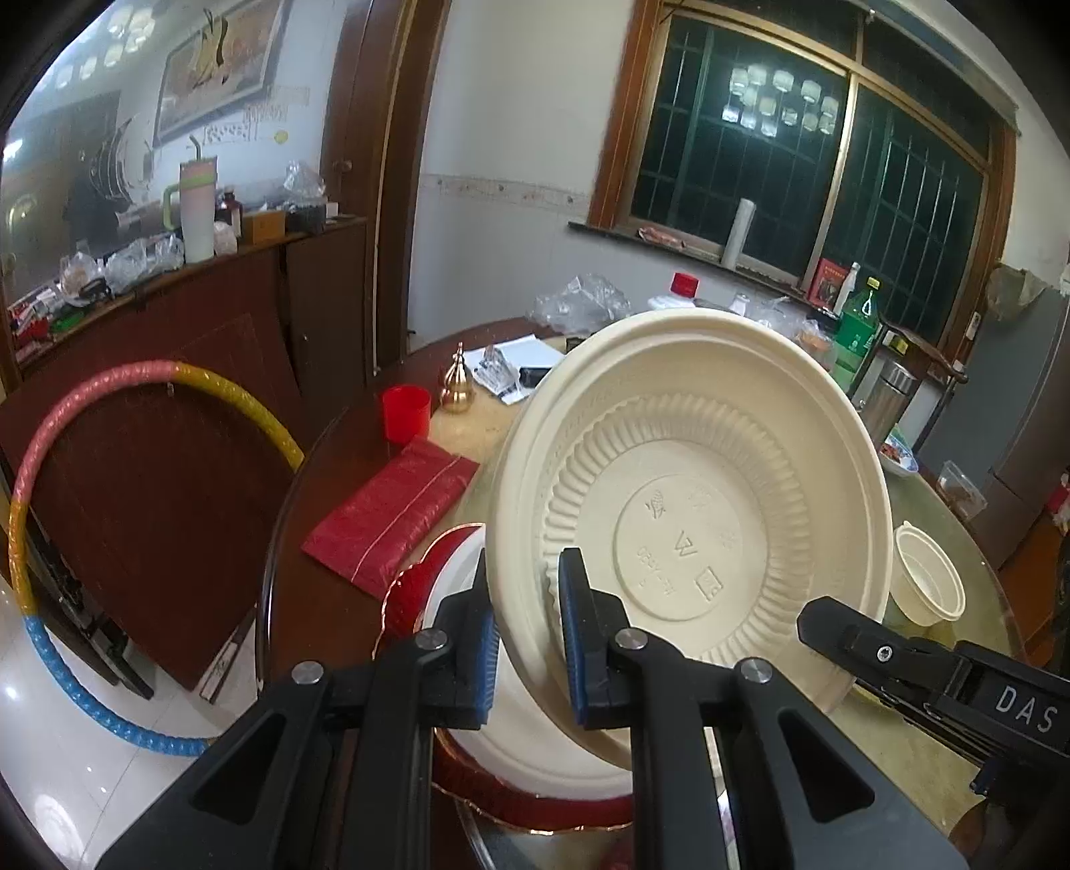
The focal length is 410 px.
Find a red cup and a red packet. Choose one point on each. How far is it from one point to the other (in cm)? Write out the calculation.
Red cup: pixel (406, 406), depth ≈ 43.6 cm
Red packet: pixel (366, 536), depth ≈ 31.0 cm
Offset in the image plane ≈ 11.8 cm
Depth offset = 43.6 - 31.0 = 12.6 cm
Total distance = sqrt(offset in the image plane^2 + depth offset^2) = sqrt(11.8^2 + 12.6^2) = 17.3 cm
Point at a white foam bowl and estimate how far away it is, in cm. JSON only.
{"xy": [715, 481], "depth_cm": 15.0}
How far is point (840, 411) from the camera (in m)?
0.120
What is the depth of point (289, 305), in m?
0.984
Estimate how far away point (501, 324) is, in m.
0.728
